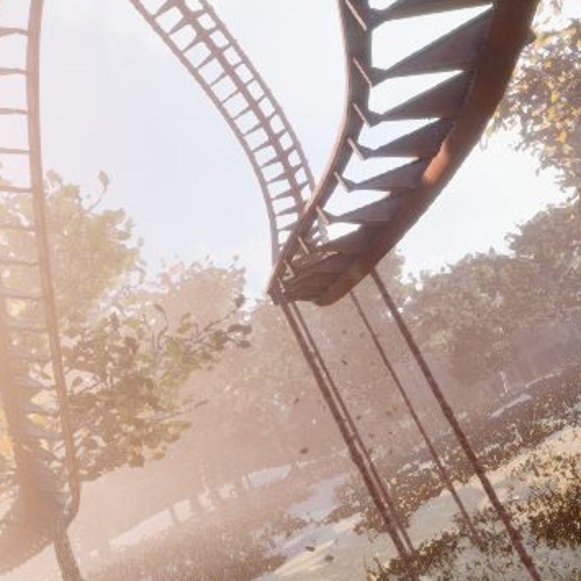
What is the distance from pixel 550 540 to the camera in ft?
48.0

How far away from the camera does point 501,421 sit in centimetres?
4005

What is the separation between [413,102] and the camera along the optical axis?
589 cm

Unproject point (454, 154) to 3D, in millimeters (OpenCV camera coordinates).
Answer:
(2049, -1680, 6431)

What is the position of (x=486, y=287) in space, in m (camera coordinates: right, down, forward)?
(29.22, -0.44, 75.93)

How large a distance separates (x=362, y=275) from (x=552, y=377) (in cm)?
5463

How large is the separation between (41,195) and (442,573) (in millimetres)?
15680

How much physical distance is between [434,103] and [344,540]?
26.6 metres

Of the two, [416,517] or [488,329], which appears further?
[488,329]

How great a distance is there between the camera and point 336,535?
29.8 metres

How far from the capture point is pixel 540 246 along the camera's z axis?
64.9 m

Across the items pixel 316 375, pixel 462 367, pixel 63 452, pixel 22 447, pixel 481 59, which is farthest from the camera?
pixel 63 452

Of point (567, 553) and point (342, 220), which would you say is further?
point (567, 553)

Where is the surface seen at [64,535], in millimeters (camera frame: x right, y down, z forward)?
(-8109, 8907, 19232)

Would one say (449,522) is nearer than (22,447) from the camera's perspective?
No

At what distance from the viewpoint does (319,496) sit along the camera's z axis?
5588cm

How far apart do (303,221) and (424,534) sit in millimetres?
18725

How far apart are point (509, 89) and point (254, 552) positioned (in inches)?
1447

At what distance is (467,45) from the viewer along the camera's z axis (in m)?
5.01

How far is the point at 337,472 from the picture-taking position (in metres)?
67.5

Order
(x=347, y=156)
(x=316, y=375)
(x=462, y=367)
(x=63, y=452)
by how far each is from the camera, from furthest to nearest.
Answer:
(x=63, y=452) > (x=462, y=367) > (x=316, y=375) > (x=347, y=156)

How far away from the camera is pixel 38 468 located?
16.8 metres

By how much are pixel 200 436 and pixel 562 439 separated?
138ft
